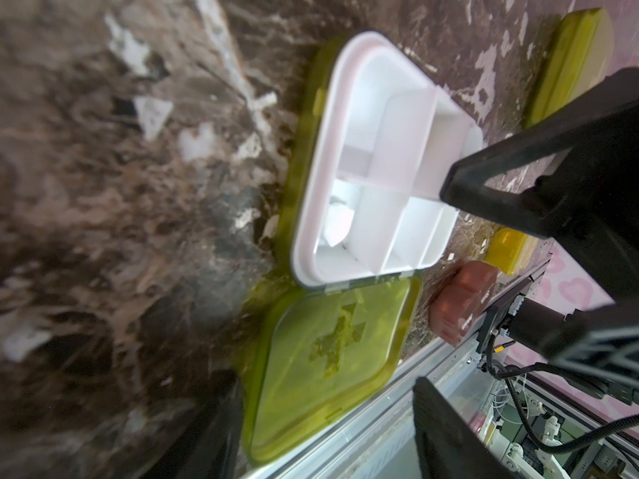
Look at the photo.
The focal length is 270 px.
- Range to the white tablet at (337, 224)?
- 0.088 m or so.
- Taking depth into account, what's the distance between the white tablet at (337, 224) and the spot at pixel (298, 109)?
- roughly 0.034 m
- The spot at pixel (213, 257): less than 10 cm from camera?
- Yes
